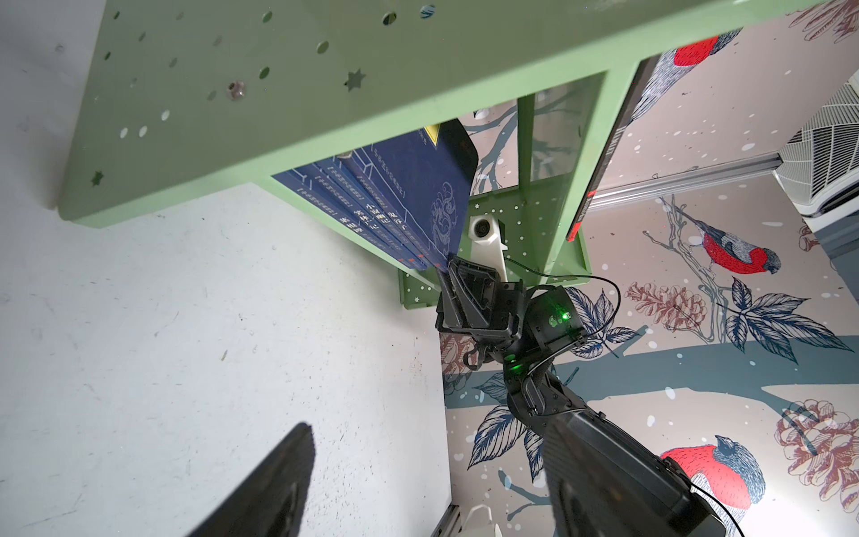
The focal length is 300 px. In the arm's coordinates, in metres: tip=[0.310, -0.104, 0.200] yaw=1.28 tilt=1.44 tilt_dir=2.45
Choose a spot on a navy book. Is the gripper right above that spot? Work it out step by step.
Navy book: at (413, 170)
Spot straight below the gripper: (37, 469)
Gap right in the picture ~ 0.022 m
Gap up in the picture ~ 0.165 m
Picture right, in the arm's axes = (cos(yaw), sin(yaw)) = (cos(1.28), sin(1.28)) = (0.287, 0.958)
Picture up, in the arm's axes = (-sin(yaw), cos(yaw)) = (-0.958, 0.287)
Move = gap right * picture right + gap up * picture up = 0.022 * (0.287, 0.958) + 0.165 * (-0.958, 0.287) = (-0.152, 0.068) m
Target = tip + move = (0.310, -0.104) + (-0.152, 0.068) = (0.158, -0.036) m
Distance to move = sqrt((-0.152)**2 + 0.068**2) = 0.167 m
Lined up (within 0.02 m)? 0.167 >= 0.02, so no
